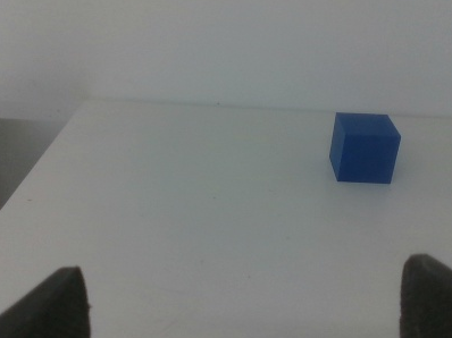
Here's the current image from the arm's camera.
The estimated width of the blue cube at pixel (365, 140) is six centimetres.
